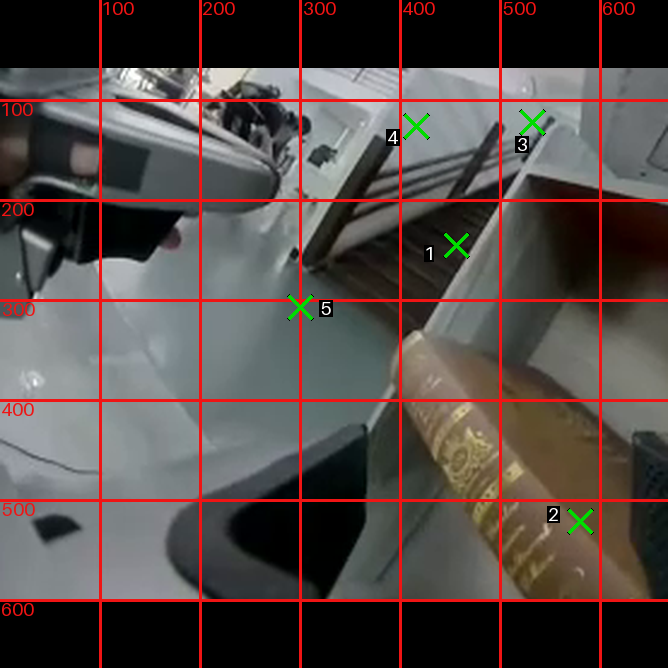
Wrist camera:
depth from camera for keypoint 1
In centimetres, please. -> 373 cm
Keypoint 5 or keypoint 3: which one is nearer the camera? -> Keypoint 5
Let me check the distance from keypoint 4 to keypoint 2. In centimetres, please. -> 352 cm
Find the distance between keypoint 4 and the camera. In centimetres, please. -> 298 cm
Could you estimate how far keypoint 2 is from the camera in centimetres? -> 12 cm
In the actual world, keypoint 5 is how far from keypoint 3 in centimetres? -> 530 cm
